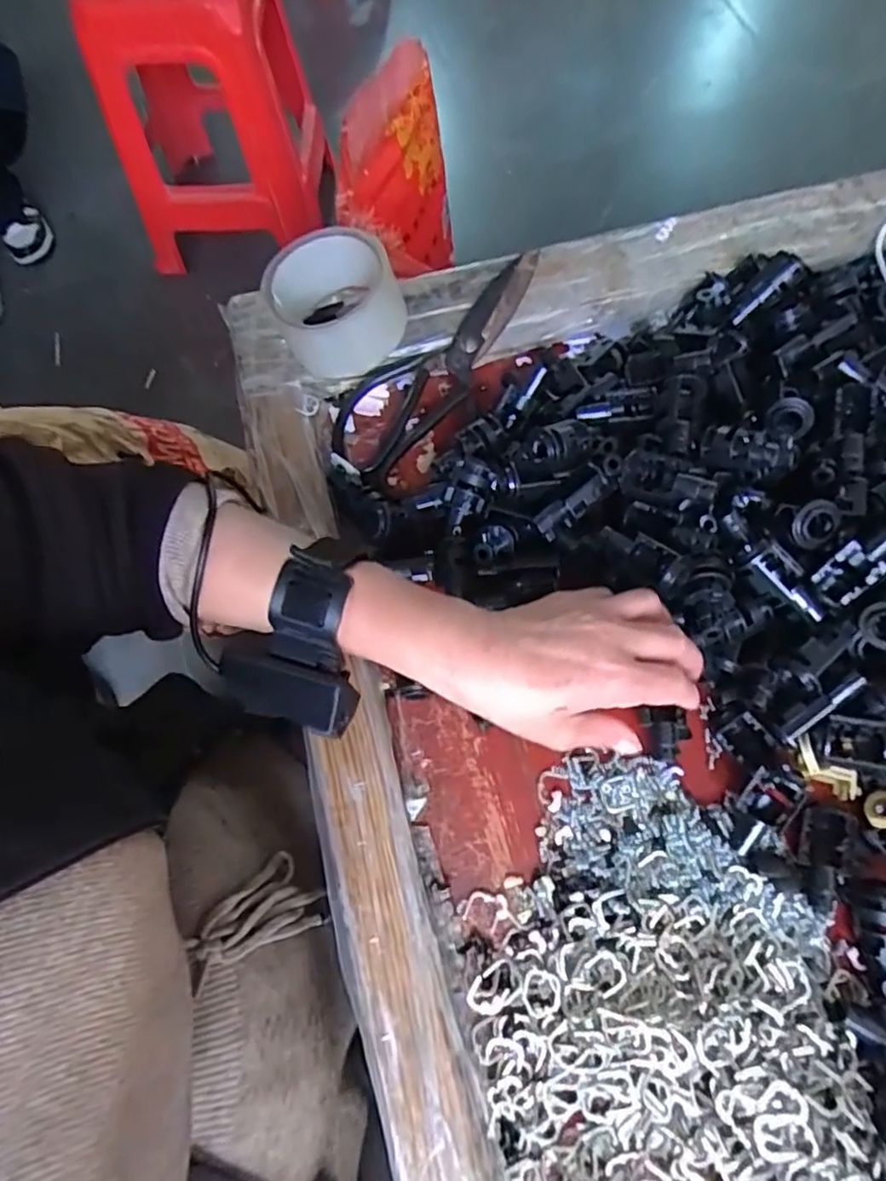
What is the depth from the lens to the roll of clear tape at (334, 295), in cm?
43.8
